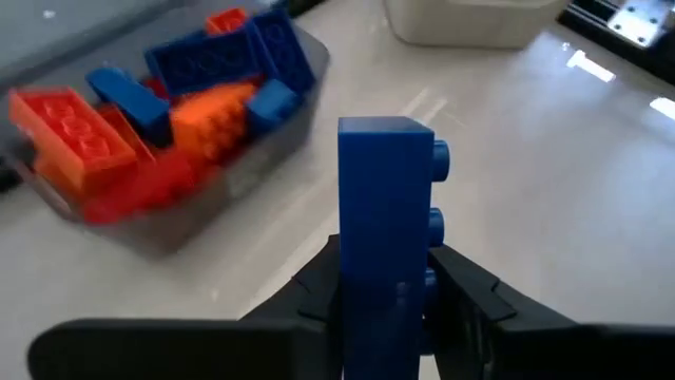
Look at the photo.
* **the blue block at 382,243 depth:** 7.5 cm.
* **farther from camera (the spot at 359,203 vs the spot at 481,222):** The spot at 481,222.
* **real distance the spot at 420,312 to the blue block at 382,243:** 2.0 cm.
* **the spot at 420,312 camera distance:** 8.0 cm.
* **the spot at 322,317 distance from viewpoint:** 6.1 cm.
* **viewer distance to the spot at 641,51:** 41.2 cm.
* **depth reading for the spot at 425,292:** 8.5 cm.
